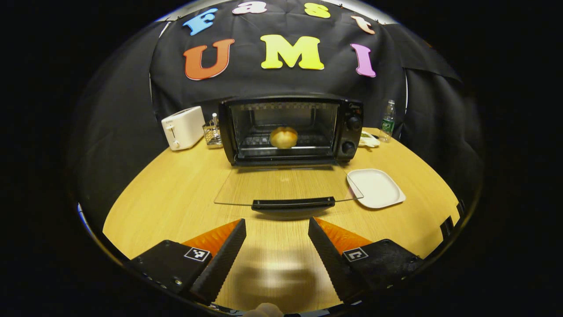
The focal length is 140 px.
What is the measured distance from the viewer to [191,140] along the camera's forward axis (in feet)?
1.544

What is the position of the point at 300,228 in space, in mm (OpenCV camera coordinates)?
(36, 133, 216)

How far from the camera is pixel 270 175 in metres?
0.347

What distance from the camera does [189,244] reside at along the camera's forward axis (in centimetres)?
7.6

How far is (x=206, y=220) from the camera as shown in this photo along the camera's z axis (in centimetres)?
22.4

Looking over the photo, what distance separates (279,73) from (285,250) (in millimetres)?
776

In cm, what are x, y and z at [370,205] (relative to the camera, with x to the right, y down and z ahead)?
(18.9, 10.6, 23.7)

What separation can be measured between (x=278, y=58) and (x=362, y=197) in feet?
2.512

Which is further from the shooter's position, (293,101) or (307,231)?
(293,101)

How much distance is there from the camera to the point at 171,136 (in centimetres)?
41.4

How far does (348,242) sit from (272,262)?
14.1 centimetres

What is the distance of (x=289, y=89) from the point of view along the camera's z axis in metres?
0.627

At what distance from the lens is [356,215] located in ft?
0.744

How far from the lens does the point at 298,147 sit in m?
0.357

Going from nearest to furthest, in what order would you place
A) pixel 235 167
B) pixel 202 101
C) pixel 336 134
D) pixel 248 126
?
pixel 336 134 < pixel 235 167 < pixel 248 126 < pixel 202 101

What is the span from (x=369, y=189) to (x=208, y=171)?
1.412ft

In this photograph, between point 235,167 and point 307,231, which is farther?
point 235,167
